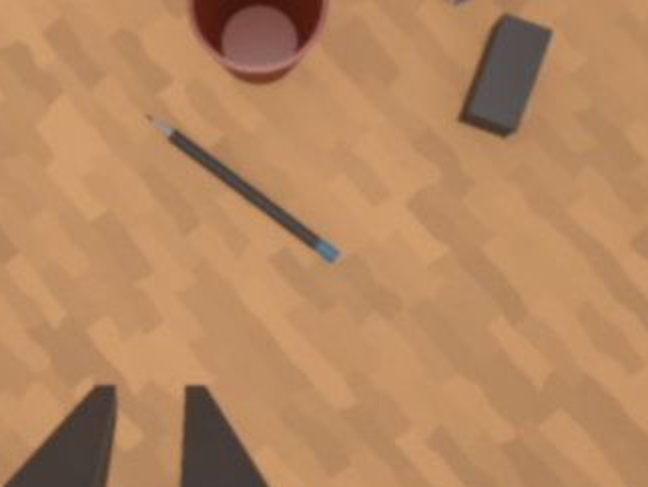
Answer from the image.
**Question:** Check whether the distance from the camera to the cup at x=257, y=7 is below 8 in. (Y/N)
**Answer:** N

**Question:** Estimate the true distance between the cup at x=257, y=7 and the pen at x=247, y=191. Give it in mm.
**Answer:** roughly 110 mm

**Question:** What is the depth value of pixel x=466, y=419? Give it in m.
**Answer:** 0.499 m, roughly.

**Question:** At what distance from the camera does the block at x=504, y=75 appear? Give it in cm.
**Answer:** Around 47.6 cm.

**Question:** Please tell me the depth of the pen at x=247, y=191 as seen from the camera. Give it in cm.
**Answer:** The pen at x=247, y=191 sits about 48.5 cm away.

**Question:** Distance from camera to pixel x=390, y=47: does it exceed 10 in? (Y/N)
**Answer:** Y

